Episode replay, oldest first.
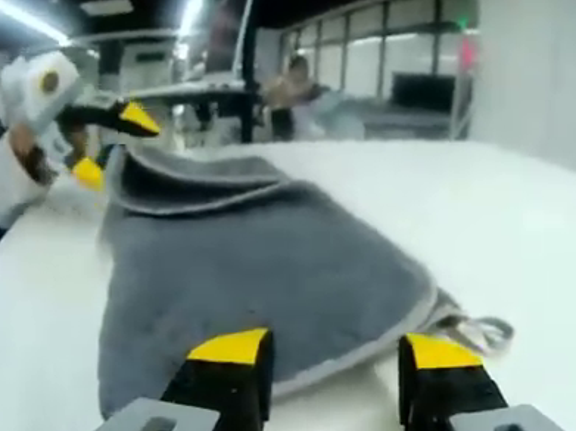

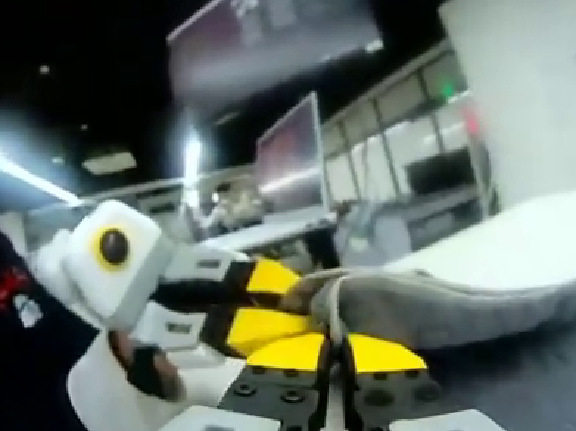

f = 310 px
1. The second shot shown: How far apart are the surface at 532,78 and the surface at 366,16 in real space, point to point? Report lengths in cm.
Approx. 237.5 centimeters.
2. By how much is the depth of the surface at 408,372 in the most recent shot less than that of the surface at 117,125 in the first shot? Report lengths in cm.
19.6 centimeters.
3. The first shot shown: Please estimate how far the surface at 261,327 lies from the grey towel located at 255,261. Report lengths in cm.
Approx. 5.2 centimeters.
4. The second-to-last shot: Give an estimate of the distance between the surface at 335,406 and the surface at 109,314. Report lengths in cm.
Approx. 11.1 centimeters.
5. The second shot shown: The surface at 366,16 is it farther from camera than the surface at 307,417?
Yep.
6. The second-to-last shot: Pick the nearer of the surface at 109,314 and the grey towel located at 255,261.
The surface at 109,314.
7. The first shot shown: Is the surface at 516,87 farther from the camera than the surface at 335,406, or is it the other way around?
The surface at 516,87.
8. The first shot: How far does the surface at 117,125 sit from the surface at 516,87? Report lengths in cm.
Approx. 273.3 centimeters.
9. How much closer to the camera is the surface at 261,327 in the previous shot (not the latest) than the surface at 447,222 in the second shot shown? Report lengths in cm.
214.2 centimeters.
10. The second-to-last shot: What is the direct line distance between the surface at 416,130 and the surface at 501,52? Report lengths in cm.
Approx. 105.7 centimeters.
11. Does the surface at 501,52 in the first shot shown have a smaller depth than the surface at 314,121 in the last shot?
Nope.
